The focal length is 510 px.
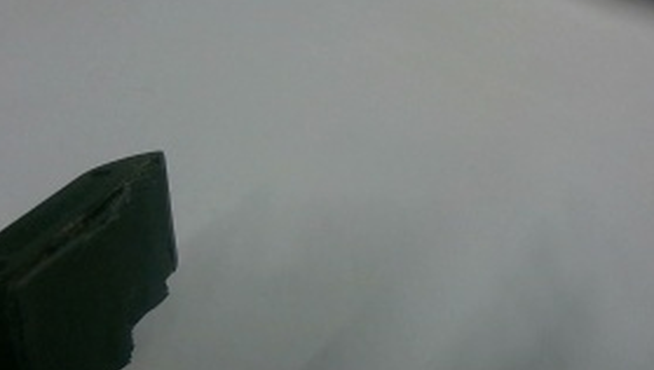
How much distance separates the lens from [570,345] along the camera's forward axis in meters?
0.13

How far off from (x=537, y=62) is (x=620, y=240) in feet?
0.27

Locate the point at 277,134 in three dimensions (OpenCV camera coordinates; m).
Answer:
(-0.016, -0.017, 0.174)

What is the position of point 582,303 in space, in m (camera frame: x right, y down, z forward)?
(0.069, 0.032, 0.133)

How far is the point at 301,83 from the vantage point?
18.9cm

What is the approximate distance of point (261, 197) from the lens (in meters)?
0.16

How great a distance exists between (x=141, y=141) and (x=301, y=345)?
0.09 metres

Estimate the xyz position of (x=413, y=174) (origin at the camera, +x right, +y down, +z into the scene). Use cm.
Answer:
(2.8, -0.3, 16.2)

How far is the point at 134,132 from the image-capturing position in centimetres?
17.8

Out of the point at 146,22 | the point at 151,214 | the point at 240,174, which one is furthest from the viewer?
the point at 146,22

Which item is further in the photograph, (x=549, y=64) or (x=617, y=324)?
(x=549, y=64)

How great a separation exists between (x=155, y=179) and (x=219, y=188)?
0.08m

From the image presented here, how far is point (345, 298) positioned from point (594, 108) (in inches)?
4.58

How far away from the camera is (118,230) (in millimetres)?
74

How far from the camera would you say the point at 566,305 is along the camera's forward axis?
0.438 ft

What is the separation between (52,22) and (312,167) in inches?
5.37

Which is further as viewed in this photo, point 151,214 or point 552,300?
point 552,300

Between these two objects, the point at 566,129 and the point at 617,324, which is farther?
the point at 566,129

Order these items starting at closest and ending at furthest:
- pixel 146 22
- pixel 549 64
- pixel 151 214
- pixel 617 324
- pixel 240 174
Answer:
pixel 151 214, pixel 617 324, pixel 240 174, pixel 549 64, pixel 146 22

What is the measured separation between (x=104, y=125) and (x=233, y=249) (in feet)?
0.23

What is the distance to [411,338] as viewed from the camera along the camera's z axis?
0.13 meters

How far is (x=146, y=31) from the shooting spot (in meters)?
0.21

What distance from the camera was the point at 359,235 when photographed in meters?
0.15
